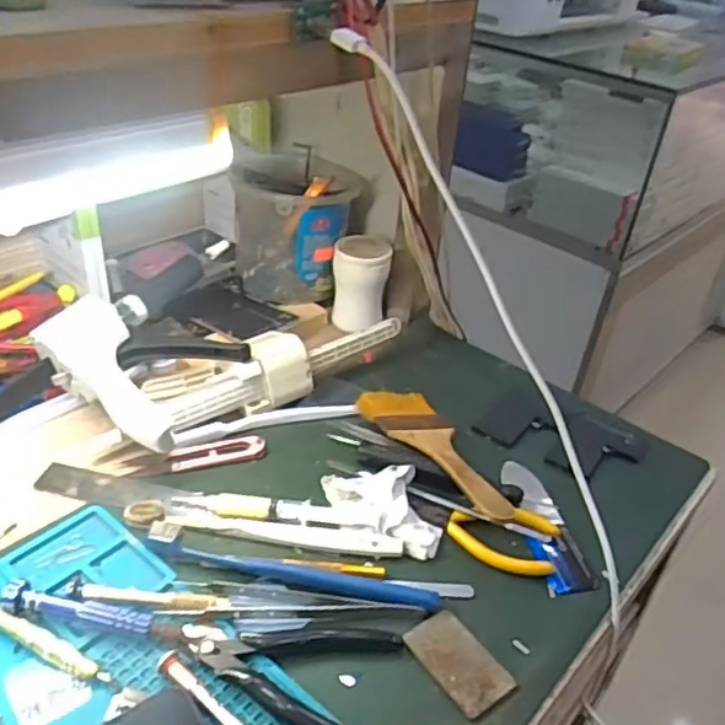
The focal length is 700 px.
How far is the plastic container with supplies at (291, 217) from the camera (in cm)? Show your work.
Opposite edges: (305, 146), (305, 302)
Real span ~ 15.5 cm
Span in the image = 302 - 146 = 156 px
Depth = focal length * real span / span in the image = 700 * 15.5 / 156 = 69.6 cm
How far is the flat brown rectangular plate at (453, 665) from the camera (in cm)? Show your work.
Opposite edges: (423, 621), (496, 705)
Real span ~ 6.4 cm
Span in the image = sqrt((496 - 423)**2 + (705 - 621)**2) = 111 px
Depth = focal length * real span / span in the image = 700 * 6.4 / 111 = 40.4 cm
